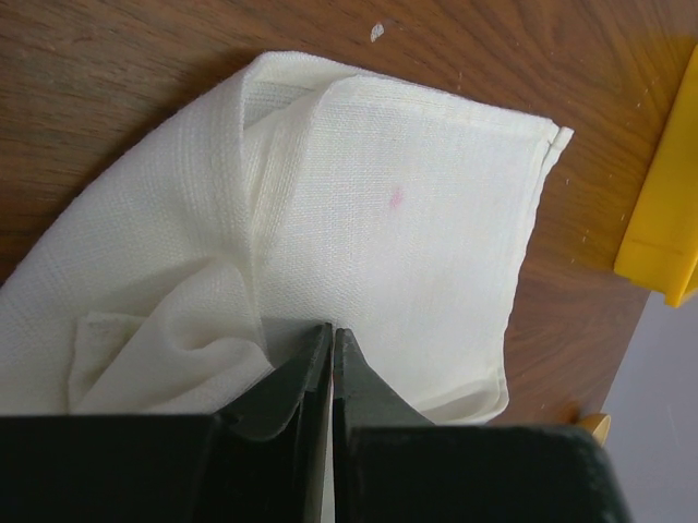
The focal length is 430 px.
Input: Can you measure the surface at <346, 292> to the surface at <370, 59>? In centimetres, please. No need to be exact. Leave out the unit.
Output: 7
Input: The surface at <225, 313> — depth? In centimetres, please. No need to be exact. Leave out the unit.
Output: 11
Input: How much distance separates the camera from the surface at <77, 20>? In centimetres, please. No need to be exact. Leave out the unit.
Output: 8
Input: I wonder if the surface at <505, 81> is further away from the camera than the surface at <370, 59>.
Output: yes
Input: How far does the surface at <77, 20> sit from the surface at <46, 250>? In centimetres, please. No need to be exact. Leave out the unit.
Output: 4
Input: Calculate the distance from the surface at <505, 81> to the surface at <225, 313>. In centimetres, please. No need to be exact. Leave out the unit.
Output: 15
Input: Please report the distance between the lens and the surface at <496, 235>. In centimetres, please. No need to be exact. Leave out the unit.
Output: 21
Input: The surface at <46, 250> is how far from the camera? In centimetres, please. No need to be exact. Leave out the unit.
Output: 8
